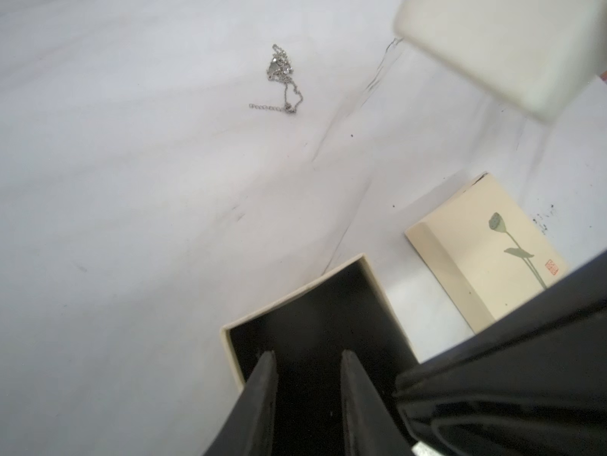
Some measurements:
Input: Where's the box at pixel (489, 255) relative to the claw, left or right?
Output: right
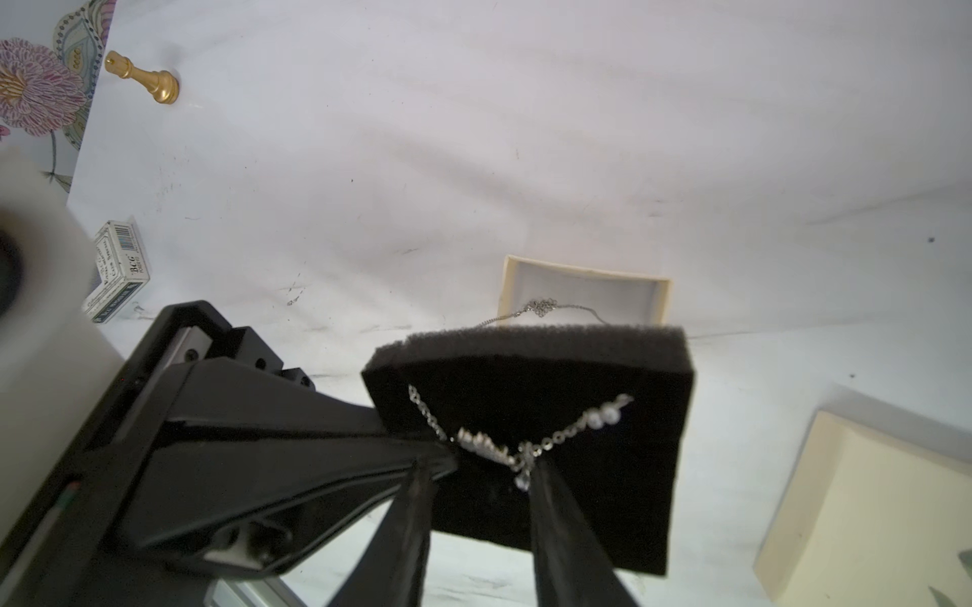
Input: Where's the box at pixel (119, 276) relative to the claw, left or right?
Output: left
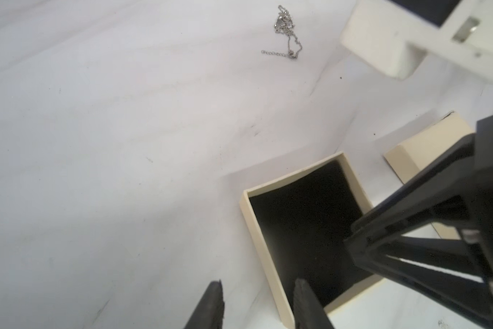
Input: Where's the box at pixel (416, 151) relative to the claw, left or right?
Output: right
